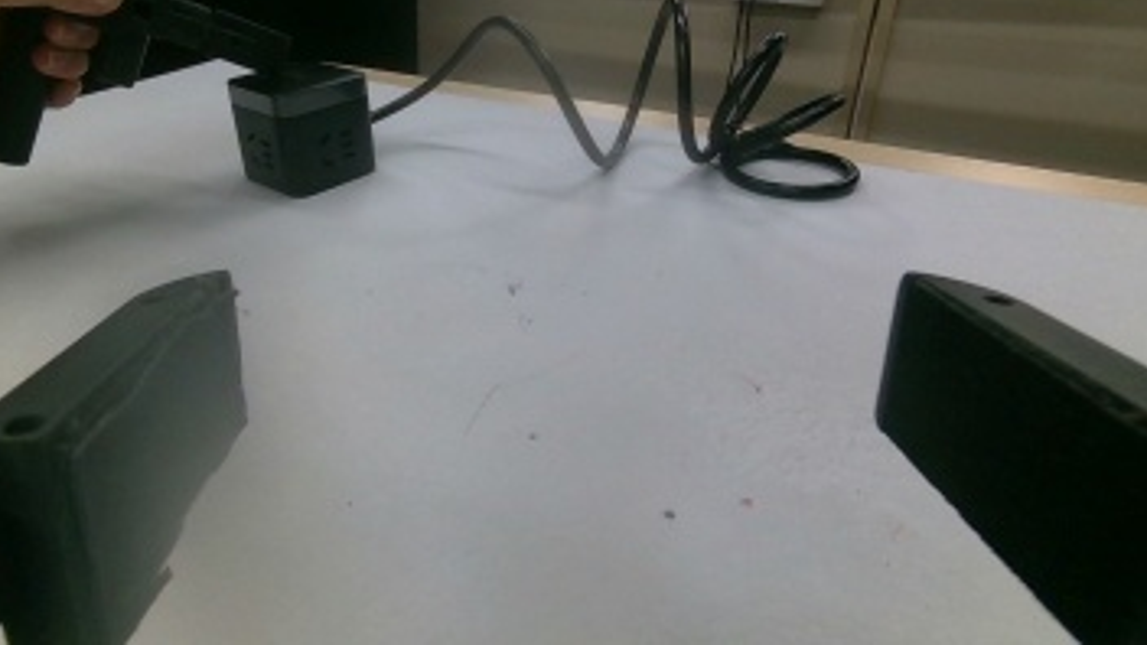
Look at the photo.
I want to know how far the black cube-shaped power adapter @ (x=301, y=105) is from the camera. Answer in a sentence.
The camera sees the black cube-shaped power adapter @ (x=301, y=105) at a depth of 36 cm.
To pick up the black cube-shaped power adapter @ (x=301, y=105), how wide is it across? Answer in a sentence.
In reality, the black cube-shaped power adapter @ (x=301, y=105) is 7 cm wide.
